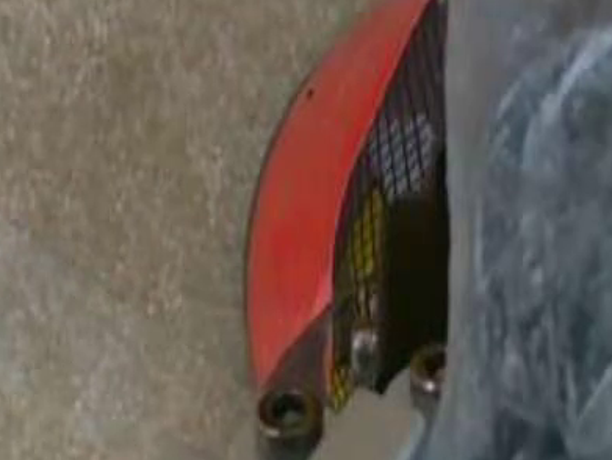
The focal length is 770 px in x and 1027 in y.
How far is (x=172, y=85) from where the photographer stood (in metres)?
0.31

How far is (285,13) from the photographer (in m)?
0.33

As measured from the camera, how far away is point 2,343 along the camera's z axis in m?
0.29

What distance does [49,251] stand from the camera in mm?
293

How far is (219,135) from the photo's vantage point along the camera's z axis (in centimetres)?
31.5

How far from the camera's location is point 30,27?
0.30m

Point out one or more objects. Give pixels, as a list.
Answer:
- crinkled bag (598, 243)

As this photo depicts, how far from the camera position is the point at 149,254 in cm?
30.4

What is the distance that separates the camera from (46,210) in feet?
0.96
